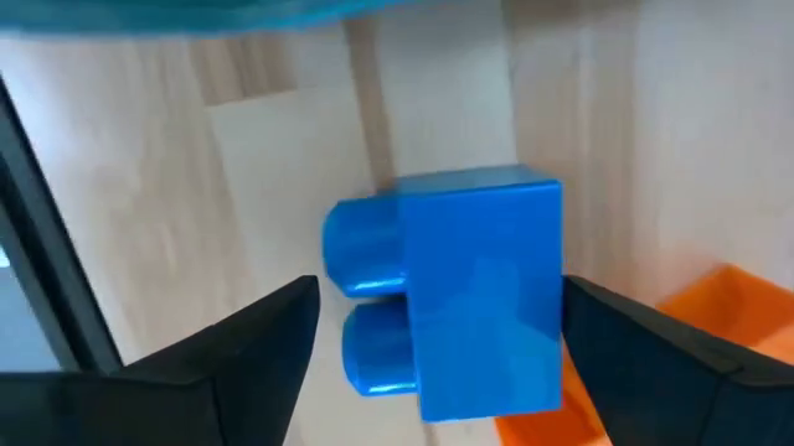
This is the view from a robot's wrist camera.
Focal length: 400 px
[request] Where's the orange block located at column 732, row 309 relative to you, gripper frame, all three ways?
[reply] Travel 8.5 cm right, 0.8 cm down and 0.3 cm forward.
[request] Fingertips to the blue block located at column 478, row 297, what's the distance?
[reply] Something like 1.3 cm.
